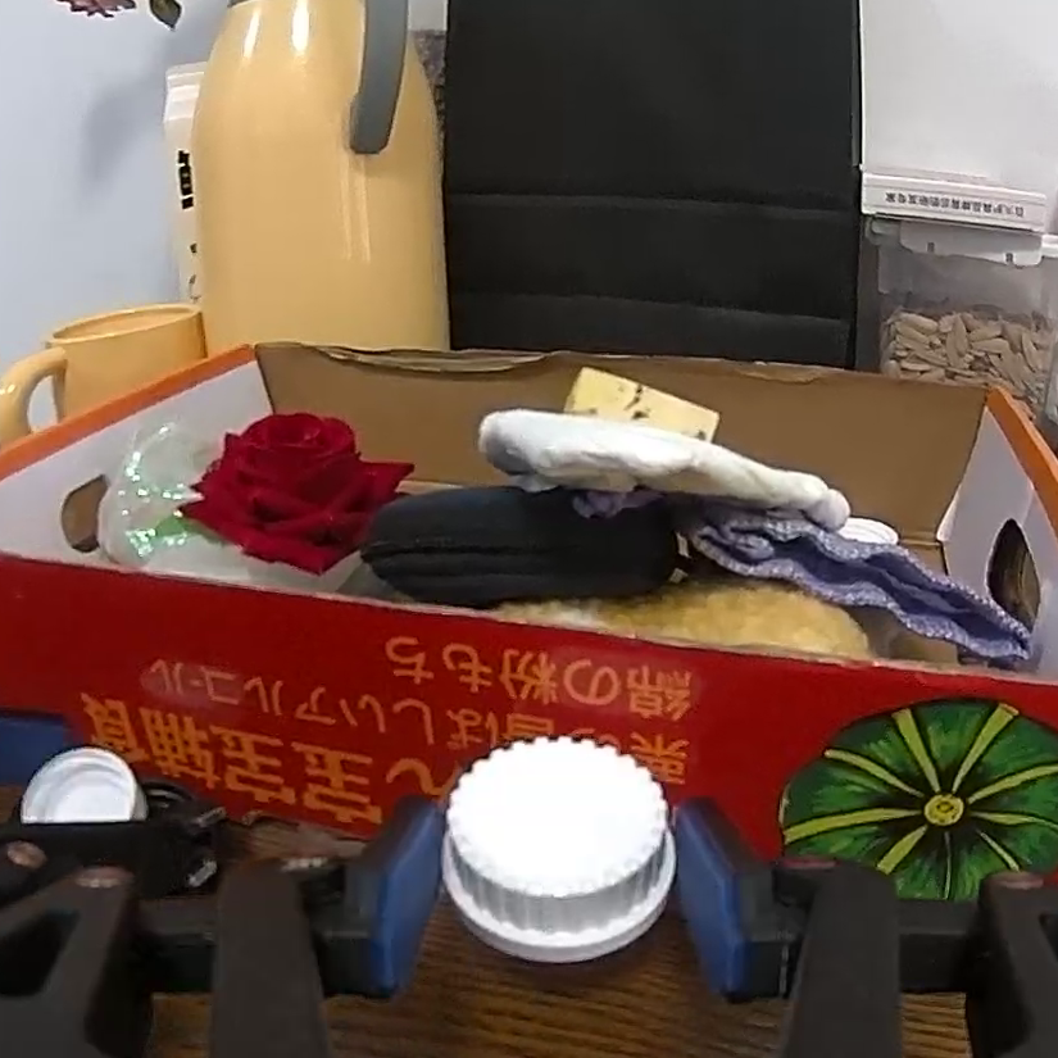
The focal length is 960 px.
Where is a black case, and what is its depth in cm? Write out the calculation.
Location: (518, 546)
Edges: (359, 551), (677, 541)
Size in pixels = sqrt((677 - 359)^2 + (551 - 541)^2) = 318 px
Actual size: about 7.3 cm
Depth = focal length * actual size / size in pixels = 960 * 7.3 / 318 = 22.0 cm
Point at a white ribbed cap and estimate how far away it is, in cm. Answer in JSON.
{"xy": [559, 861], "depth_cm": 13.6}
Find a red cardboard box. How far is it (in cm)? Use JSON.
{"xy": [326, 681], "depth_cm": 19.2}
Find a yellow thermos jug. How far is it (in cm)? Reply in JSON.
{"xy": [319, 168], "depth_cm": 43.5}
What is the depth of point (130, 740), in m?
0.220
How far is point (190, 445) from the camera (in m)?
0.316
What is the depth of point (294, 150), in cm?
43.1
